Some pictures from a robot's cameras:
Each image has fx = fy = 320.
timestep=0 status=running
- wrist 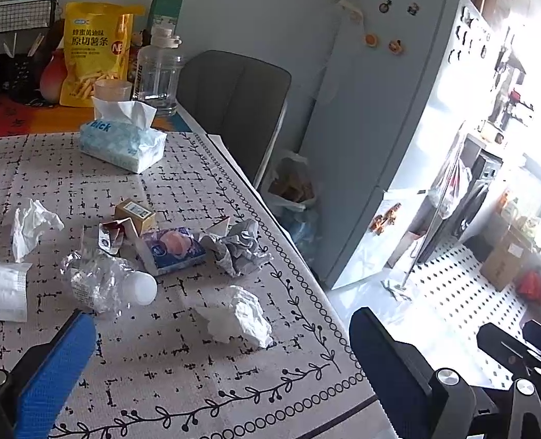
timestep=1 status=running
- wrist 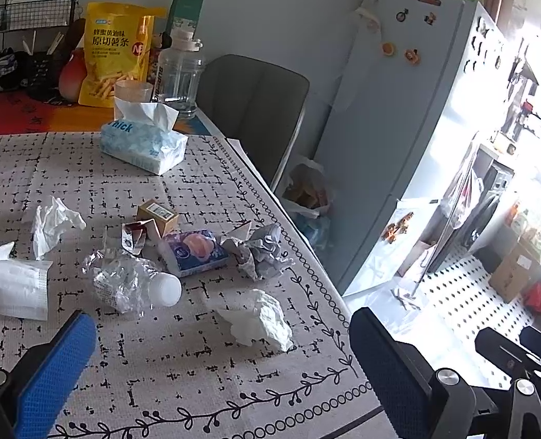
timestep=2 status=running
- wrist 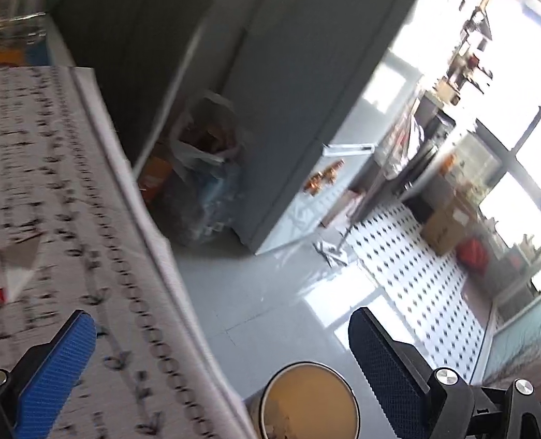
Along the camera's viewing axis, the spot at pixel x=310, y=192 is 118.7 cm out.
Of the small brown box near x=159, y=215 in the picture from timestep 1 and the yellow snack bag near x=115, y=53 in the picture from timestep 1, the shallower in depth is the small brown box.
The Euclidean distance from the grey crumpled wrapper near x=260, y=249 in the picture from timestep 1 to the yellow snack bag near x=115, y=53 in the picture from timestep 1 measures 65.2 cm.
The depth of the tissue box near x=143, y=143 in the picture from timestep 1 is 50.3 cm.
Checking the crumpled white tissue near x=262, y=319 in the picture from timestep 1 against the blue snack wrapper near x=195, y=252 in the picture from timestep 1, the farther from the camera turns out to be the blue snack wrapper.
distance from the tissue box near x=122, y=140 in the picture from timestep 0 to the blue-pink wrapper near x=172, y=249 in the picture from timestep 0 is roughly 25.0 cm
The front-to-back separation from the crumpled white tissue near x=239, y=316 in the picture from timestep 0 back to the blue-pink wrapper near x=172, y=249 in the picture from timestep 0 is 7.7 cm.
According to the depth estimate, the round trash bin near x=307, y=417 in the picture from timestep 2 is 66.3 cm from the camera.
